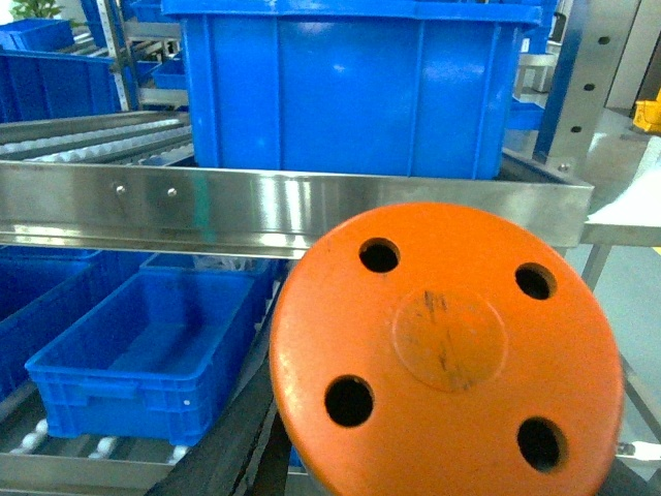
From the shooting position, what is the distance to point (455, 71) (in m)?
0.39

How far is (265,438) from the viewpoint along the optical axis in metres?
0.07

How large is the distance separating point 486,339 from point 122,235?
0.47 meters

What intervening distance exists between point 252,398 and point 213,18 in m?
0.40

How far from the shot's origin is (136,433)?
0.78 m

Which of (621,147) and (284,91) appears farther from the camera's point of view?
(621,147)

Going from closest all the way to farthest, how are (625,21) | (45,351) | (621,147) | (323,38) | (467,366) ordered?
(467,366) < (323,38) < (625,21) < (45,351) < (621,147)

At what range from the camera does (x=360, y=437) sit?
0.07 meters

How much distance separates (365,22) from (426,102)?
9.2 cm

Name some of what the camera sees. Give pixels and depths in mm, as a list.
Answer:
- orange cap (449, 352): 75 mm

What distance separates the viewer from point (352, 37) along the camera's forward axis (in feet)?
1.25

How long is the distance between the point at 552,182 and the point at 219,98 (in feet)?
1.23

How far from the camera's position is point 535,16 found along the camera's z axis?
364 mm

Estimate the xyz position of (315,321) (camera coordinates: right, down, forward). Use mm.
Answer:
(-4, 12, 78)

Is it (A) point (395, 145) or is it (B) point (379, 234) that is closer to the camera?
(B) point (379, 234)

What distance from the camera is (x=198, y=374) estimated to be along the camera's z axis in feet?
2.40

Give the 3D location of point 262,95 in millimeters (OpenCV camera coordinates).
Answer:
(-73, -160, 406)

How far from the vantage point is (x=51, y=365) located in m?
0.78
